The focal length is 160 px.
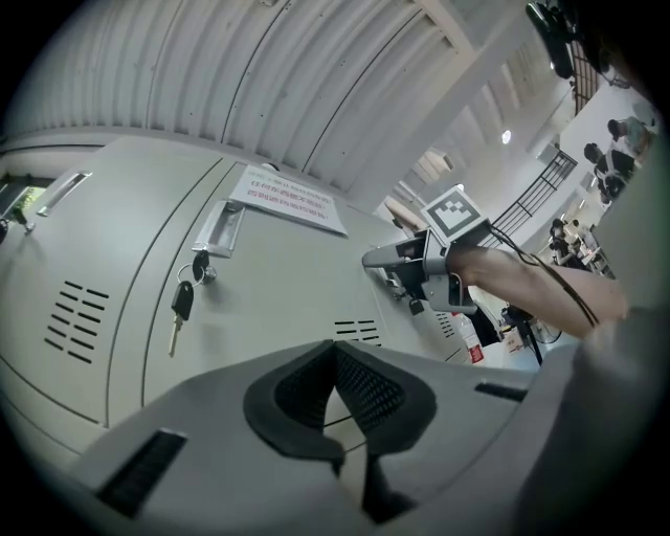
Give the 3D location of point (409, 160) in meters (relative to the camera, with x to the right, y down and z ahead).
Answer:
(0.660, -0.887, 1.134)

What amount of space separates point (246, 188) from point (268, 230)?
10.3 centimetres

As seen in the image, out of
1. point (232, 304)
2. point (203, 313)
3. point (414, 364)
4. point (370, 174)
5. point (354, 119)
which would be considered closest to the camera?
point (414, 364)

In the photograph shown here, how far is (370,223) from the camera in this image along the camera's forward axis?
17.32 inches

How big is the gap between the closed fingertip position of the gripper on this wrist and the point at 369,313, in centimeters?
12.6

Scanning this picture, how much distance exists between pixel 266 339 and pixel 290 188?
29.9 cm

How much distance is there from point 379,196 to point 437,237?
55.26 inches

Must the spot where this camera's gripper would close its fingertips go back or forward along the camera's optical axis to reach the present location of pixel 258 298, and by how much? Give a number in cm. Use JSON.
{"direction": "forward", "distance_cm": 4.3}

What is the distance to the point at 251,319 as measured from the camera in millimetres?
137

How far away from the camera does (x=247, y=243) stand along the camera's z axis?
186 millimetres

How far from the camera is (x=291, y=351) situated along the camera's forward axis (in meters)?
0.088

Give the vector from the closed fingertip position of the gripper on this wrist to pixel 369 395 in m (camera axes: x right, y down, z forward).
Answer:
(0.012, 0.018, -0.040)

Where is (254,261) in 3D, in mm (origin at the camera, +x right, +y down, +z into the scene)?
(-93, -3, 177)

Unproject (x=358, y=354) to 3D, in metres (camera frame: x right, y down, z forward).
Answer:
(0.015, 0.053, 0.085)

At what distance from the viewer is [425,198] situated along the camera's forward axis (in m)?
4.344

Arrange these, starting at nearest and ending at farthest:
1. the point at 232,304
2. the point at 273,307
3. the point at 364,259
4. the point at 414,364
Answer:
the point at 414,364 → the point at 232,304 → the point at 273,307 → the point at 364,259

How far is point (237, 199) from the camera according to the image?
213 mm

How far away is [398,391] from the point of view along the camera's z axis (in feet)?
0.176

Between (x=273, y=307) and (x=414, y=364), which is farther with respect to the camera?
(x=273, y=307)

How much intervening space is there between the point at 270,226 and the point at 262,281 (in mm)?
95

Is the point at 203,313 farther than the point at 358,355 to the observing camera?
Yes

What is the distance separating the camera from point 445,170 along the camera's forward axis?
3.597 metres

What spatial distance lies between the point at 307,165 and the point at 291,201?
126.5cm

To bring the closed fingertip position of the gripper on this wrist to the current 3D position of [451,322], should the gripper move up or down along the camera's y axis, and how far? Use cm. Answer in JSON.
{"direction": "down", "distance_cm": 11.1}

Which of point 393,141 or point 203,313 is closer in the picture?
point 203,313

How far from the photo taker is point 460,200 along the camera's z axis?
0.560 feet

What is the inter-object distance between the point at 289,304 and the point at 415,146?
1512mm
